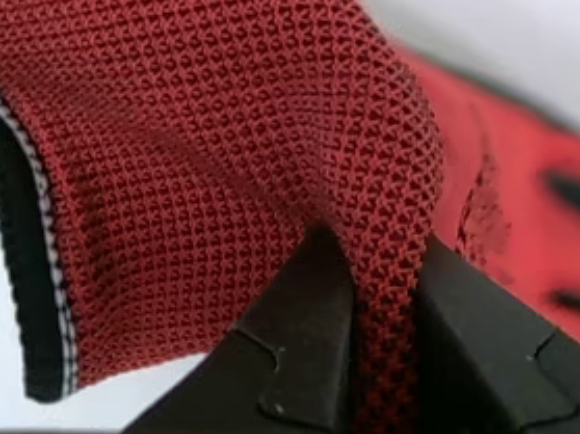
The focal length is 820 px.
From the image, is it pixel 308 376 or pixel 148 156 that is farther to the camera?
pixel 148 156

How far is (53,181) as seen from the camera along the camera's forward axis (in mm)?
112

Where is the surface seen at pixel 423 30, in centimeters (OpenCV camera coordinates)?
(3.8, -5.4, 22.8)

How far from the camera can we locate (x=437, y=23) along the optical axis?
23.0 centimetres

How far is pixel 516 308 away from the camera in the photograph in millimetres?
80

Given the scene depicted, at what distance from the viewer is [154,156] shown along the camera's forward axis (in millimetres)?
114

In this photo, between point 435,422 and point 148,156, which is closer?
point 435,422

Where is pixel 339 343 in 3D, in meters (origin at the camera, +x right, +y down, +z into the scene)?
(0.004, 0.011, 0.073)

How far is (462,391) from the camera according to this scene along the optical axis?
0.071 metres

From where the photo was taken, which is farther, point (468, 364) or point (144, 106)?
point (144, 106)

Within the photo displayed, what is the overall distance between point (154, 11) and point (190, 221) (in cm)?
3.1

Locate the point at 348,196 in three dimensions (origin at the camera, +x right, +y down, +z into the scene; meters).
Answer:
(0.007, -0.003, 0.094)

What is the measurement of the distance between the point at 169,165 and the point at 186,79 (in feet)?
0.049

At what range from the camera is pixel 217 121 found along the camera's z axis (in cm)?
10.7

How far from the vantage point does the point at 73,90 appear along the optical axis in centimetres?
10.7

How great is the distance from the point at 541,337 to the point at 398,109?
34 millimetres

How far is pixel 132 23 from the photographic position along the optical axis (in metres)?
0.101

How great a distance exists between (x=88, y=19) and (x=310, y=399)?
0.061 meters

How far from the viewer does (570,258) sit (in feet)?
0.693

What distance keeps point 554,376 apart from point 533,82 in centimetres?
18.3

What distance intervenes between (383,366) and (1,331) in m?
0.134
